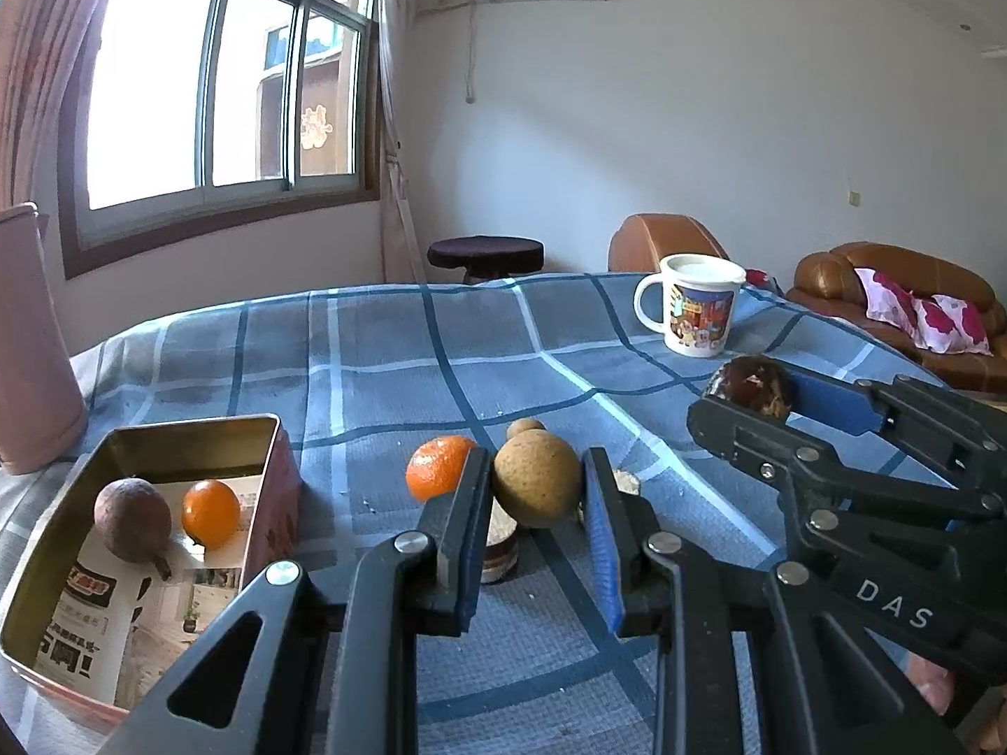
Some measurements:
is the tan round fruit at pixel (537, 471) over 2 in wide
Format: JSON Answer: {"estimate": false}
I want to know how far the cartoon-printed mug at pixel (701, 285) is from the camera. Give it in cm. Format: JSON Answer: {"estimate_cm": 40.9}
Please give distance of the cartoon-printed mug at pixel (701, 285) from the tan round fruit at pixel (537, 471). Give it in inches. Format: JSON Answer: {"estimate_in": 14.2}
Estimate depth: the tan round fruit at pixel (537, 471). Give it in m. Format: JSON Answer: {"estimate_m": 0.104}
